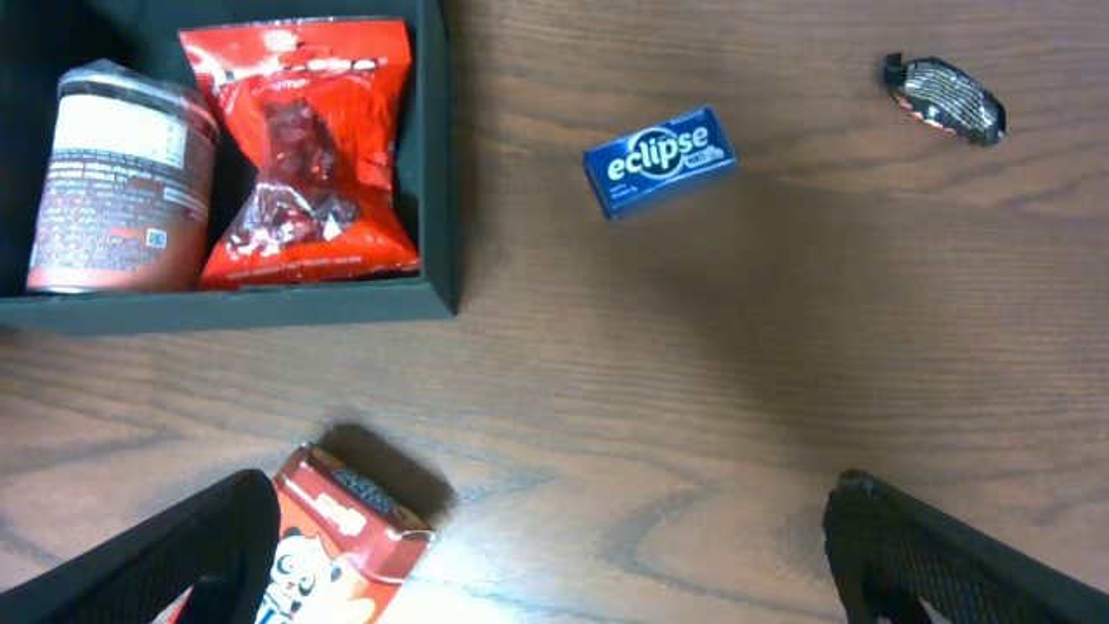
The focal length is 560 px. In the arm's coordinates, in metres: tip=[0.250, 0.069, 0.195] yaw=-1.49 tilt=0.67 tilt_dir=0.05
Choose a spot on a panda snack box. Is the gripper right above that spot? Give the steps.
Panda snack box: at (356, 539)
Going straight down, the gripper lands at: (539, 471)
Gap right in the picture ≈ -0.079 m
Gap up in the picture ≈ -0.028 m
Picture right, in the arm's axes = (cos(yaw), sin(yaw)) = (cos(-1.49), sin(-1.49)) = (0.081, -0.997)
Picture up, in the arm's axes = (-sin(yaw), cos(yaw)) = (0.997, 0.081)
Move = gap right * picture right + gap up * picture up = -0.079 * (0.081, -0.997) + (-0.028) * (0.997, 0.081) = (-0.034, 0.076) m
Goal = tip + move = (0.250, 0.069) + (-0.034, 0.076) = (0.216, 0.145) m
Distance to move = sqrt((-0.034)^2 + 0.076^2) = 0.083 m
Lined up (within 0.02 m)? 0.083 >= 0.02, so no
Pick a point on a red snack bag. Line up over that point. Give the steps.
Red snack bag: at (302, 77)
Going straight down, the gripper lands at: (539, 471)
Gap right in the picture ≈ -0.126 m
Gap up in the picture ≈ 0.197 m
Picture right, in the arm's axes = (cos(yaw), sin(yaw)) = (cos(-1.49), sin(-1.49)) = (0.081, -0.997)
Picture up, in the arm's axes = (-sin(yaw), cos(yaw)) = (0.997, 0.081)
Move = gap right * picture right + gap up * picture up = -0.126 * (0.081, -0.997) + 0.197 * (0.997, 0.081) = (0.186, 0.142) m
Goal = tip + move = (0.250, 0.069) + (0.186, 0.142) = (0.436, 0.211) m
Distance to move = sqrt(0.186^2 + 0.142^2) = 0.234 m
Lined up before the move (within 0.02 m)? 0.234 >= 0.02, so no
